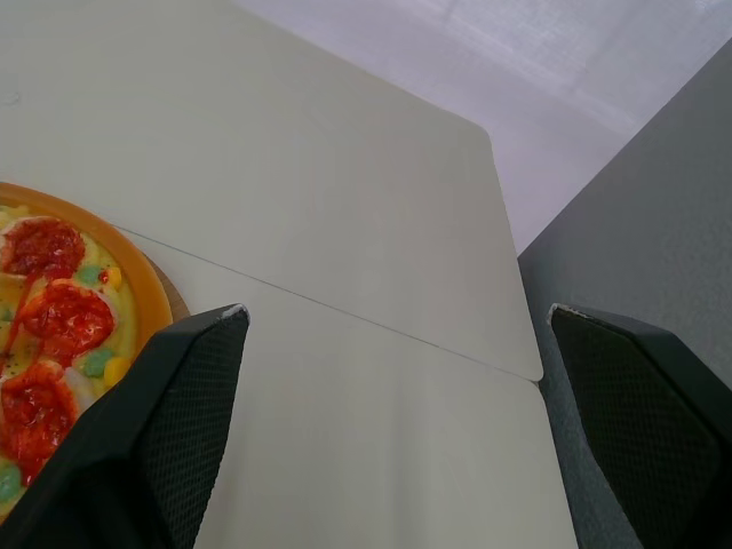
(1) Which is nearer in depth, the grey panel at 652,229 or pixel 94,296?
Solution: pixel 94,296
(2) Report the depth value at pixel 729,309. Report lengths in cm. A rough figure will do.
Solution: 28 cm
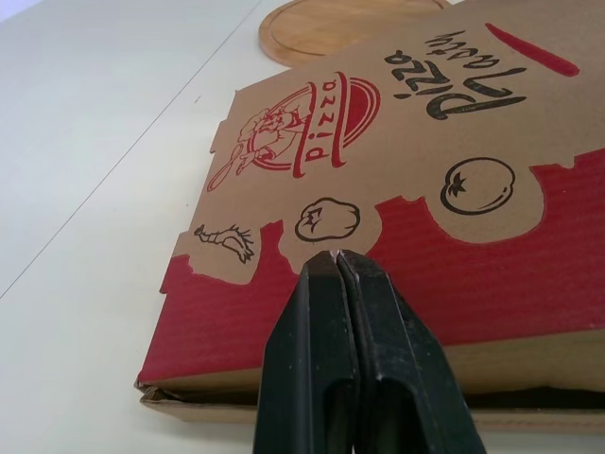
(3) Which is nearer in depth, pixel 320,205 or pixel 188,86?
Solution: pixel 320,205
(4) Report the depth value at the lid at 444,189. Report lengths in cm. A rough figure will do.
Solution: 11 cm
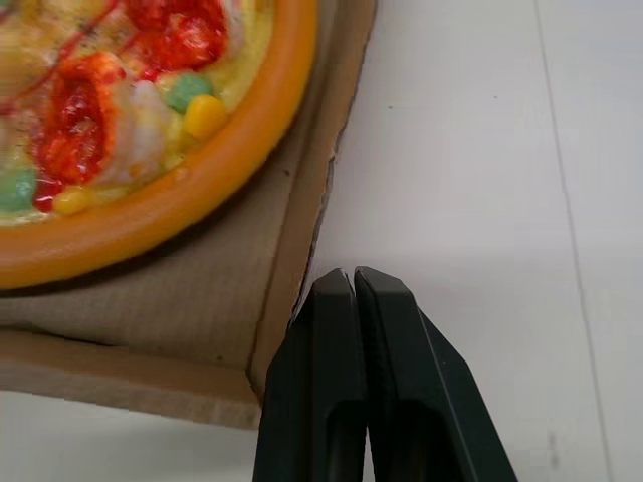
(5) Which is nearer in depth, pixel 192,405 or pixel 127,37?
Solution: pixel 192,405
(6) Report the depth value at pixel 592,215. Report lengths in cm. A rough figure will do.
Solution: 15 cm
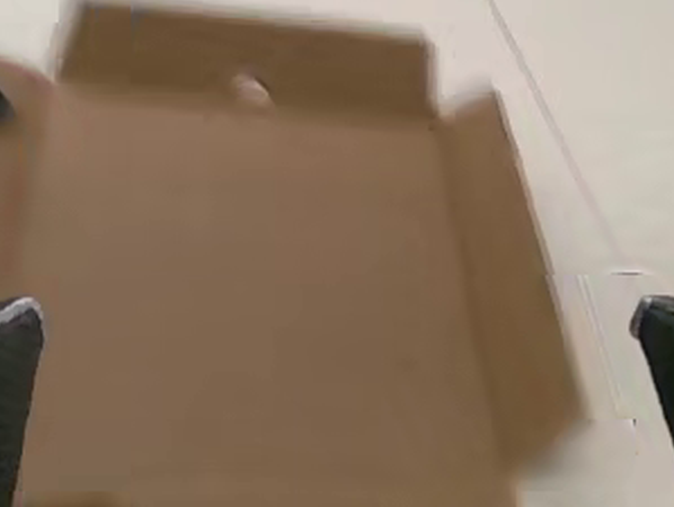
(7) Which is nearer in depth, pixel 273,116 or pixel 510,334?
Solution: pixel 510,334
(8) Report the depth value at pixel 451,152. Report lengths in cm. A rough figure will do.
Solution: 42 cm
